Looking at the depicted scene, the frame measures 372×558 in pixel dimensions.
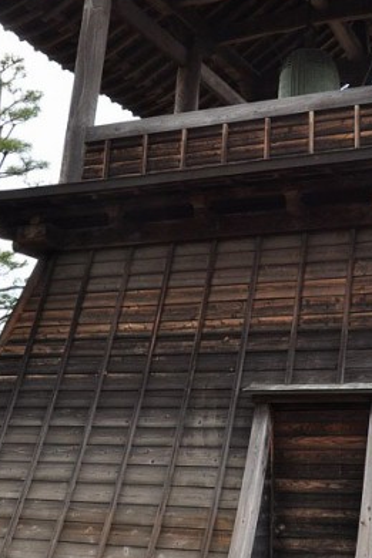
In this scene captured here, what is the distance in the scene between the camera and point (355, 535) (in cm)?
639

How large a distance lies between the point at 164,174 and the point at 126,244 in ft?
3.87

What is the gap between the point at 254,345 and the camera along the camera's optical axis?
7057 millimetres

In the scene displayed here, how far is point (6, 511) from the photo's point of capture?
7278mm

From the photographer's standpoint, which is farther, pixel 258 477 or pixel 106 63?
pixel 106 63

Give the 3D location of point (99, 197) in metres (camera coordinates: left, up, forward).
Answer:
(0.77, 0.73, 7.70)

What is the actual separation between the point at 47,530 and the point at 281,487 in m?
1.83

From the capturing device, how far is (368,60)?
34.1ft

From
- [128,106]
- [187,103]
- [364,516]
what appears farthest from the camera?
[128,106]

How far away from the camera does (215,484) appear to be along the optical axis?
21.5 feet

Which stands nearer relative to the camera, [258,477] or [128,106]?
[258,477]

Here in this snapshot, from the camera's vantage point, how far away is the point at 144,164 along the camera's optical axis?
7958mm

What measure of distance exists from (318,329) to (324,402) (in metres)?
0.62

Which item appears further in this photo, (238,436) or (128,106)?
(128,106)

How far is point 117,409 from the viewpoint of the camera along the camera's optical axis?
290 inches

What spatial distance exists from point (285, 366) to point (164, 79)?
5.41 meters

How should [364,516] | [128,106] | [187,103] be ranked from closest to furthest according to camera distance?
1. [364,516]
2. [187,103]
3. [128,106]

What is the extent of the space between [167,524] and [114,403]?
1218 millimetres

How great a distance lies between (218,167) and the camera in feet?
22.9

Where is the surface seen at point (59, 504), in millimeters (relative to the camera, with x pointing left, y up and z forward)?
(971, -1737, 7095)

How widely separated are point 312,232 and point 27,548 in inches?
132

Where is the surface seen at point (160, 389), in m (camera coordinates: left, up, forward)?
(0.20, -0.89, 7.27)

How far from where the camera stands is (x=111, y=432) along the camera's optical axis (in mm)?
7268
